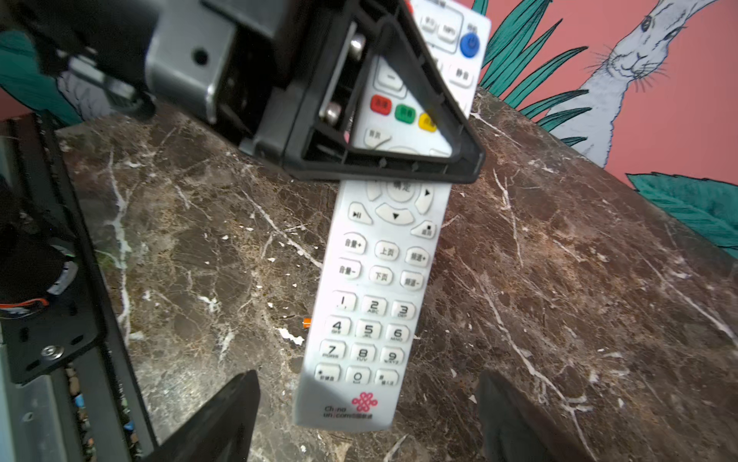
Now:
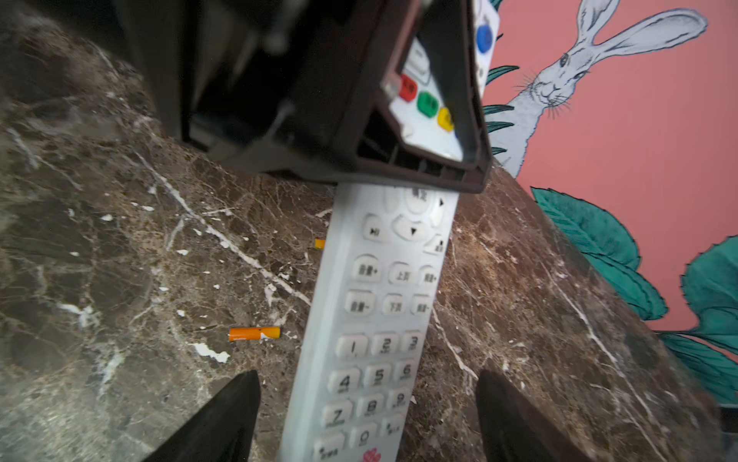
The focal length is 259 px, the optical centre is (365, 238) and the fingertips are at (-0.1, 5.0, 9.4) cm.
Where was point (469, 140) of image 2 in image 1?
[451, 136]
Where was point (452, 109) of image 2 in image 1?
[432, 113]
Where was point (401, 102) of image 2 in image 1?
[379, 116]
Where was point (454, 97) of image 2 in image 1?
[429, 104]
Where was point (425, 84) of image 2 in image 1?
[402, 98]
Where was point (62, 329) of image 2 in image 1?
[200, 313]
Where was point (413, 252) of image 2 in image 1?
[400, 234]
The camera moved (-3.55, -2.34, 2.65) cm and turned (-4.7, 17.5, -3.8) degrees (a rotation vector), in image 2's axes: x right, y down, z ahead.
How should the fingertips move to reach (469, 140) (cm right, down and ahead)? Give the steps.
In image 1: (451, 136)
Lens distortion: small
Corrected for the turn = (451, 136) rotated by (4.7, -17.5, 3.8) degrees = (377, 120)
Disparity in x = 377 - 469 = -92 px
Pixels from centre = 377 - 365 = 12 px
Depth = (focal length * move right - pixels from centre * move ahead) / disparity = (259 * (-3.55) - 12 * 2.65) / (-92) = (-919.45 - 31.8) / (-92) = -951.25 / (-92) = 10.3 cm
Right of the camera ≈ 4.1 cm
Down from the camera ≈ -3.7 cm
Offset = (right, down, depth) - fingertips = (4.1, -3.7, 10.3) - (-0.1, 5.0, 9.4) = (4.2, -8.7, 0.9) cm
Is that point where the fingertips would close? no
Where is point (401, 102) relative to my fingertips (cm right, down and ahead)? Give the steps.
In image 1: (379, 116)
Lens distortion: small
Corrected for the turn = (379, 116) rotated by (4.7, -17.5, 3.8) degrees = (307, 84)
Disparity in x = 307 - 401 = -94 px
Pixels from centre = 307 - 365 = -58 px
Depth = (focal length * move right - pixels from centre * move ahead) / disparity = (259 * (-3.55) - (-58) * 2.65) / (-94) = (-919.45 - (-153.7)) / (-94) = -765.75 / (-94) = 8.1 cm
Right of the camera ≈ 1.1 cm
Down from the camera ≈ -4.0 cm
Offset = (right, down, depth) - fingertips = (1.1, -4.0, 8.1) - (-0.1, 5.0, 9.4) = (1.2, -9.0, -1.3) cm
Is that point where the fingertips would close? no
